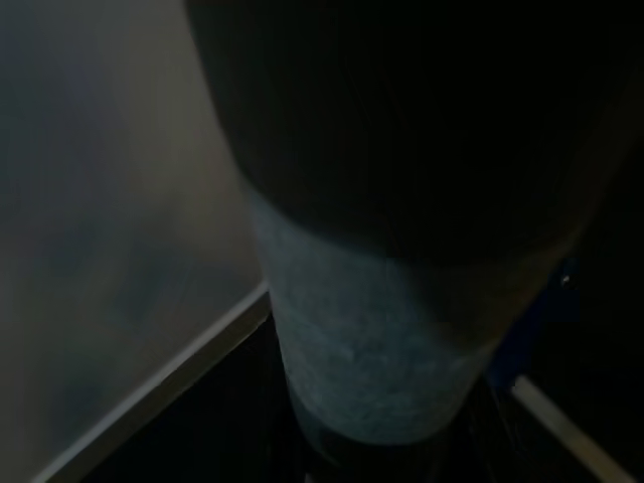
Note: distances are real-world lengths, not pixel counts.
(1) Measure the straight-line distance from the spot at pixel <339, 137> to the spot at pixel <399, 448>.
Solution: 4.9 cm
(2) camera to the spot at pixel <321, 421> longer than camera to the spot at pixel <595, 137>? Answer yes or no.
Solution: Yes
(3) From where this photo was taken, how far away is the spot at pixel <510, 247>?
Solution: 4.3 cm
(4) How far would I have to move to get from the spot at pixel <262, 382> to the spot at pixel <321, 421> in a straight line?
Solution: 1.1 cm
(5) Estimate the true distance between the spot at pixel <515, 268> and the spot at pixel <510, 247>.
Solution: 0.3 cm
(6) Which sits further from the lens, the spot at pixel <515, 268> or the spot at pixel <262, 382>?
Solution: The spot at pixel <262, 382>
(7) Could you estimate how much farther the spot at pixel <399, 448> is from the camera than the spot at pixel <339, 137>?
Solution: 2.4 cm
